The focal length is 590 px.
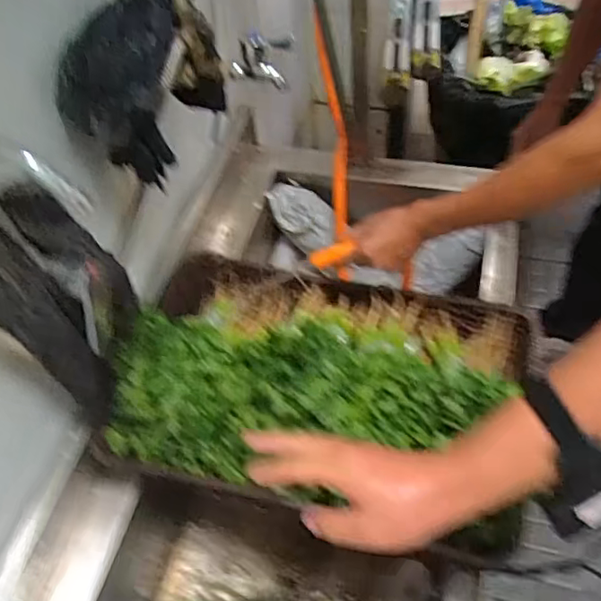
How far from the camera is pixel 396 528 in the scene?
1.396 ft

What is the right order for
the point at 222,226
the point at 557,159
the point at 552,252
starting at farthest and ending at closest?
1. the point at 552,252
2. the point at 222,226
3. the point at 557,159

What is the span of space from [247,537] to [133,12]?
2.816ft

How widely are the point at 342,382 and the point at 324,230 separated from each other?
592 mm

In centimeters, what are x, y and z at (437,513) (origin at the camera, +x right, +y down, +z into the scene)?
(9.8, 15.2, 42.1)

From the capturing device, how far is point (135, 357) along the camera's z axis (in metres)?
0.835

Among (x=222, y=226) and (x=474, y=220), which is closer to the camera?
(x=474, y=220)

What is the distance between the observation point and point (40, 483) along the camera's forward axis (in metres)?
0.795

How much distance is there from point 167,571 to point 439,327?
633 millimetres

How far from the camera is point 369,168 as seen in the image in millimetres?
1224

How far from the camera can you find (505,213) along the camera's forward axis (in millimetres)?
725

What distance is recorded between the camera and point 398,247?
78.1cm

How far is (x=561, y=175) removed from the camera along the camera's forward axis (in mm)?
666

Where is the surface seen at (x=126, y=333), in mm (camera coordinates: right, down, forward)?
(-252, 48, 859)

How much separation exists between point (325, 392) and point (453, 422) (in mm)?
154

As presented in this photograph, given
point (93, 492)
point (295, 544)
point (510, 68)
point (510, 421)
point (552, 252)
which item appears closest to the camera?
point (510, 421)

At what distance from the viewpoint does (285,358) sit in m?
0.748

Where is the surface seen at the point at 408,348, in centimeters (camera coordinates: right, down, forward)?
(15.6, 6.9, 85.2)

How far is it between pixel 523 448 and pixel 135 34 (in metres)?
0.574

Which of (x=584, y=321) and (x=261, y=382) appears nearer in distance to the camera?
(x=261, y=382)

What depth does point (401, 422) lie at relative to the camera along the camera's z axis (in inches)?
28.03

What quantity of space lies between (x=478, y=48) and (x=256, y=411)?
1118 mm
